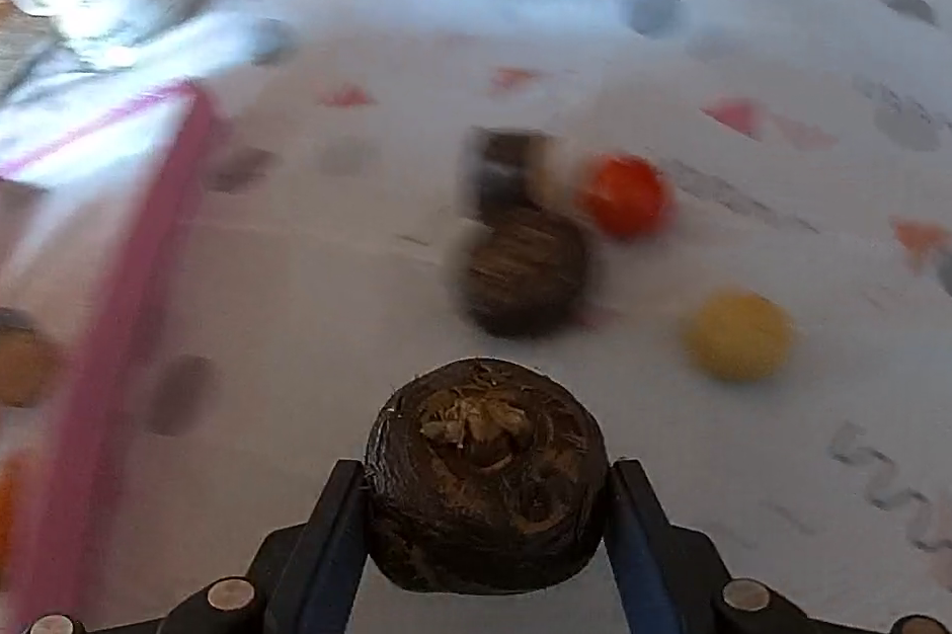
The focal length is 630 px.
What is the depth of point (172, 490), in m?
0.178
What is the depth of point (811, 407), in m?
0.158
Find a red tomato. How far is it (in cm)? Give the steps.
Location: (626, 193)
Edge pixels: (580, 196), (668, 196)
Span in pixels = 668 − 580 = 88 px
Actual span ≈ 2.9 cm
Depth = focal length × actual span ÷ span in pixels = 630 × 2.9 ÷ 88 = 20.8 cm
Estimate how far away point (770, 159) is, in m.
0.221
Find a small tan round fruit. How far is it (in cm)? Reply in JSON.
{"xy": [738, 335], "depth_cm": 16.0}
